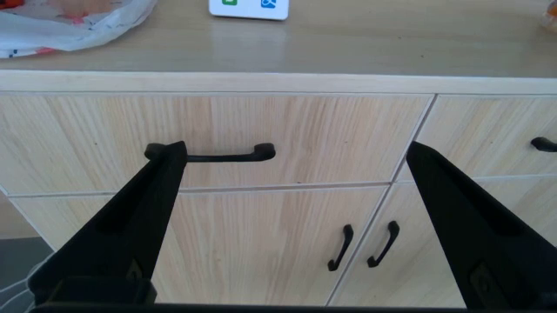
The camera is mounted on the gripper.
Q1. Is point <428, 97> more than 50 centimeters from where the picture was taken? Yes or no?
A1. No

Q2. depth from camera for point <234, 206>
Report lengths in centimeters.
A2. The camera is 34 centimeters from point <234, 206>.

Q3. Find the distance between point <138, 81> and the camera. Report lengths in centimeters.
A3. Around 22 centimeters.

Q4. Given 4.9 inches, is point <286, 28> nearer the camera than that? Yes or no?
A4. No

